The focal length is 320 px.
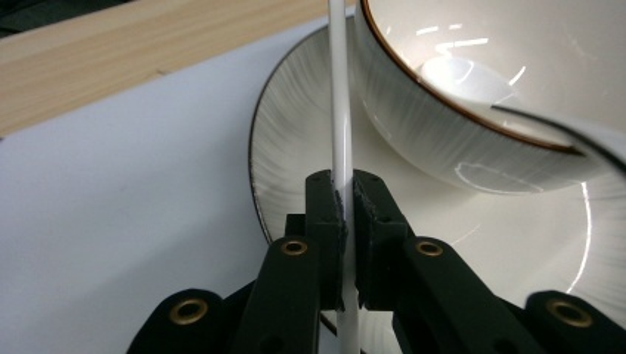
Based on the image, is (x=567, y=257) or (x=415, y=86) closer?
(x=415, y=86)

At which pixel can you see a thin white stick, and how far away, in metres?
(340,140), 0.097 metres

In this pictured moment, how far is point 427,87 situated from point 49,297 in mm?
156

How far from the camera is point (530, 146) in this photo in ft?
0.28

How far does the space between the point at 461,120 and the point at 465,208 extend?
0.249 feet

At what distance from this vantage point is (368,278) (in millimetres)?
77

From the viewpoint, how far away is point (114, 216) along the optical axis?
139 millimetres

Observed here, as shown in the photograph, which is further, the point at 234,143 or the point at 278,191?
the point at 234,143

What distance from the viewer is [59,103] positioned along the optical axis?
0.18m

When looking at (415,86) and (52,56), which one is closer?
(415,86)

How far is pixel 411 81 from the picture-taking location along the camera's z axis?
0.302 feet

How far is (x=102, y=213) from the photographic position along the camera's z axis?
5.45 inches

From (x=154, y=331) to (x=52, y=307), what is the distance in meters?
0.10

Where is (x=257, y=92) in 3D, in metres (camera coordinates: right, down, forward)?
(-0.031, -0.047, 0.176)

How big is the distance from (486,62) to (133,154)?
6.88 inches

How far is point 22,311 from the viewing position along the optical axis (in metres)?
0.12

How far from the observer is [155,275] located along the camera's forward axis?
130 millimetres

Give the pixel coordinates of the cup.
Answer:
(479, 111)

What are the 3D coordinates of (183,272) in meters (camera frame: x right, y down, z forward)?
(-0.053, 0.039, 0.131)
